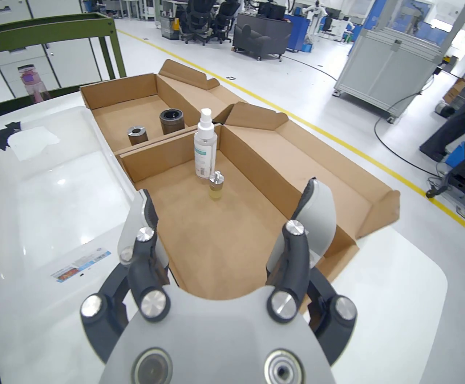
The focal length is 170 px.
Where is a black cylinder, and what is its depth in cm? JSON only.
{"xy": [172, 119], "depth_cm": 36.1}
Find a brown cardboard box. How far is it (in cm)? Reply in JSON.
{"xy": [120, 104], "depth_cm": 50.7}
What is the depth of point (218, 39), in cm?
386.9
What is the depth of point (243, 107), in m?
0.38
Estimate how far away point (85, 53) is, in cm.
144.6
